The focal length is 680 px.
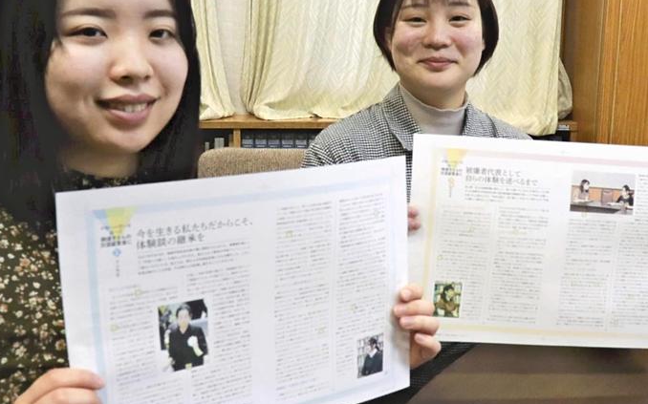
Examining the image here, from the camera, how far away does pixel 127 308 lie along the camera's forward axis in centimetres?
69

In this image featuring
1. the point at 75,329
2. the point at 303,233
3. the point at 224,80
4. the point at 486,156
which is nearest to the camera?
the point at 75,329

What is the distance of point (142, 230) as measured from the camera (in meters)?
0.69

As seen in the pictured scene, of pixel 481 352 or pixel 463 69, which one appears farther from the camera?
pixel 463 69

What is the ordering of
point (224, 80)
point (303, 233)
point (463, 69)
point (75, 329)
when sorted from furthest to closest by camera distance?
point (224, 80) > point (463, 69) > point (303, 233) > point (75, 329)

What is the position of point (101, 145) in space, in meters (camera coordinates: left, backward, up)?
(0.27, -0.82, 0.07)

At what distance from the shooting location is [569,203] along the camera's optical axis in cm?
100

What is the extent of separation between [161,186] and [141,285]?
103mm

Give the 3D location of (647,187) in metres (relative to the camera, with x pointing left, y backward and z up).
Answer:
(-0.48, -1.01, 0.02)

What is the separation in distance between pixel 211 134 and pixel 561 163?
8.47 feet

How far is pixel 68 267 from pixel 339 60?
2918 millimetres

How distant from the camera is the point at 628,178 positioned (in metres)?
1.01

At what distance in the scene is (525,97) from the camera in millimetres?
3501

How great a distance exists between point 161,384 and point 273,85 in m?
2.85

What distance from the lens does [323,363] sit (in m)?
0.83

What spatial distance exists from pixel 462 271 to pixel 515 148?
0.65 feet

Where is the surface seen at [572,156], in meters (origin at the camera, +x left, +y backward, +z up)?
(-0.36, -1.00, 0.07)

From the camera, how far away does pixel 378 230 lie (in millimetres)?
864

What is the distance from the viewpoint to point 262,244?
0.76m

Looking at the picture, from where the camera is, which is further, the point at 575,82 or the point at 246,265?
the point at 575,82

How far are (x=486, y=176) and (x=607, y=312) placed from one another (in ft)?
0.92

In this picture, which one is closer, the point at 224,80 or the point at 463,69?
the point at 463,69

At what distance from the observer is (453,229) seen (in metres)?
1.00
